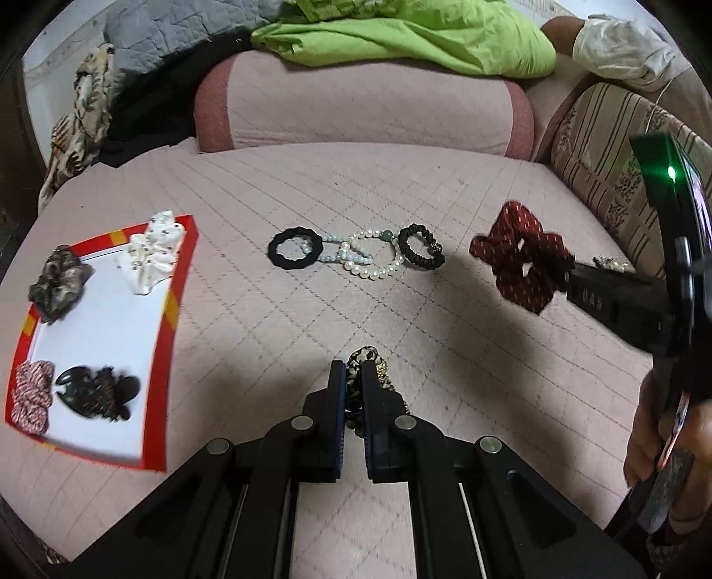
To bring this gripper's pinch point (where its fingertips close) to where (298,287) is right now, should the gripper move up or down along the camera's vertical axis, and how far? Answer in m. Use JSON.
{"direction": "up", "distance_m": 0.044}

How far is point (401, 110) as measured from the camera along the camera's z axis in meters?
0.453

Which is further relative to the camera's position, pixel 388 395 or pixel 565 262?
pixel 565 262

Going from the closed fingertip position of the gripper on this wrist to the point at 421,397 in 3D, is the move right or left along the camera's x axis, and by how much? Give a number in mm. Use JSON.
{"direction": "right", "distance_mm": 51}

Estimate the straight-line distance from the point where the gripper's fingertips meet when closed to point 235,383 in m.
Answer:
0.113

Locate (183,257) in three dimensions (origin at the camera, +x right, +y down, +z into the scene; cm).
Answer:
(-17.3, -4.1, 23.5)

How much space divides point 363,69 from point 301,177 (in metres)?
0.291

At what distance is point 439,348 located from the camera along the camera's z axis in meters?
0.222

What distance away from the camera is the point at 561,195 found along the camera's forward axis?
0.429 m

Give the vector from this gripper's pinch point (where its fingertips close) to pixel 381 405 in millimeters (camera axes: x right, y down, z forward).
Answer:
(9, -1, -49)

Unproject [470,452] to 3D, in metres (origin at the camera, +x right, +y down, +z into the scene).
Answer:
(0.032, 0.042, 0.061)

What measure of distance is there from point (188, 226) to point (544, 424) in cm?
39.6

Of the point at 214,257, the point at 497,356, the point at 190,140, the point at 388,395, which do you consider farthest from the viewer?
the point at 190,140

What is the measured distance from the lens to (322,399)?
8.5 cm

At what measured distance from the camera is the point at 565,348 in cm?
22.0

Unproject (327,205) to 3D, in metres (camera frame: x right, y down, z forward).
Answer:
(-0.034, -0.116, 0.328)

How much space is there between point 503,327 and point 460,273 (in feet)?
0.244

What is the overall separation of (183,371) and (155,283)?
0.107 metres

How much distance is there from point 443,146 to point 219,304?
55.1 cm

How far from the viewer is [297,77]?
394 mm

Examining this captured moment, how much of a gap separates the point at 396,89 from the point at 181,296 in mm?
522

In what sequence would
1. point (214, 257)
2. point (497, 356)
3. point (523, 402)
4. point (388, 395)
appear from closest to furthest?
point (388, 395)
point (523, 402)
point (497, 356)
point (214, 257)

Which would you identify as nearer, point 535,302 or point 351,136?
point 535,302

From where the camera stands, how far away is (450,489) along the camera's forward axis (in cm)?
4.5

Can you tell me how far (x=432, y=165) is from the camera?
421mm

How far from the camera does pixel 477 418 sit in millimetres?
183
